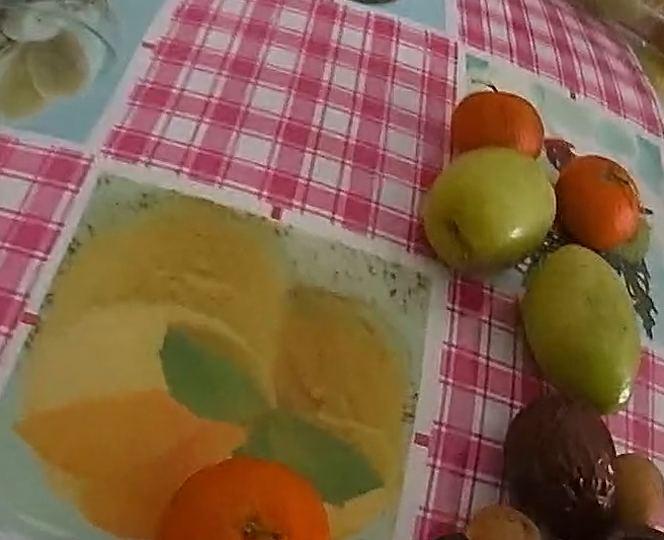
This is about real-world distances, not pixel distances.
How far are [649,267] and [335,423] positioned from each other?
0.168 metres

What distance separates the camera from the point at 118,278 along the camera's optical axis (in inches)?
6.88

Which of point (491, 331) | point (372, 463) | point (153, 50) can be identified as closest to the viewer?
point (372, 463)

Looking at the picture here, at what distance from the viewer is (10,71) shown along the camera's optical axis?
0.675 ft

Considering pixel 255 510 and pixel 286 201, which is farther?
pixel 286 201

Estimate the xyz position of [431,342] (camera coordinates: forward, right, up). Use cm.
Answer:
(19.6, 3.2, -2.2)

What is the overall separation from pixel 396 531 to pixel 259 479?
54mm

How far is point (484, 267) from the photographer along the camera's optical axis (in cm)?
19.8

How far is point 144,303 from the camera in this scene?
0.568ft

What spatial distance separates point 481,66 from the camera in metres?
0.276

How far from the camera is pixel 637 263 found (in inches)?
9.78

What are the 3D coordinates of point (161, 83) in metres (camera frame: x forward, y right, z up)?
(0.220, -0.060, 0.071)

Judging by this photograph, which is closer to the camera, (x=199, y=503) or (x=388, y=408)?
(x=199, y=503)

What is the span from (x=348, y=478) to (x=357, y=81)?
158 millimetres

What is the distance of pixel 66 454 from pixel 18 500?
0.70 inches

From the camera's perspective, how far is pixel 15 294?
0.533ft

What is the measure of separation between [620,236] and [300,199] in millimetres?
126

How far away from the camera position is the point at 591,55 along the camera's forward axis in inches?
12.37

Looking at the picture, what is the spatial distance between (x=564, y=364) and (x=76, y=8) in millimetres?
228

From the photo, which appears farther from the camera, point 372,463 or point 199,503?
point 372,463

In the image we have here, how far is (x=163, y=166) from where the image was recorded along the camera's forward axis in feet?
0.654

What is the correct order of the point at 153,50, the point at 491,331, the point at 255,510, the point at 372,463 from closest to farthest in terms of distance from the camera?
the point at 255,510, the point at 372,463, the point at 491,331, the point at 153,50

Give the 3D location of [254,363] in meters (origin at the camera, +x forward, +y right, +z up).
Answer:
(0.174, -0.022, -0.026)
